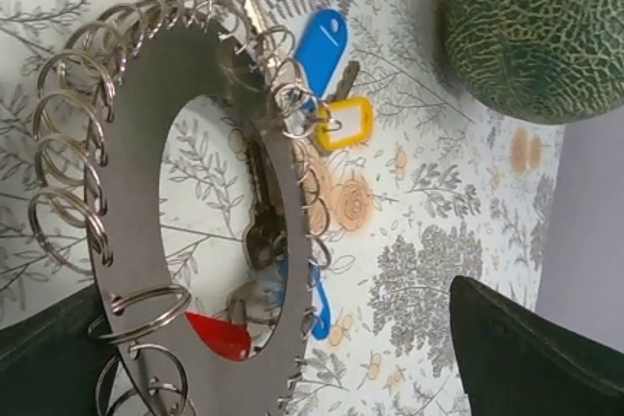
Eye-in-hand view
- Along the approach vector, what's the offset from the TCP to the blue tag at (323,44), in inches?
- Roughly 5.6 inches.
- Which way should I jog the tool to line it up with the blue tag at (323,44), left or right?
- Right.
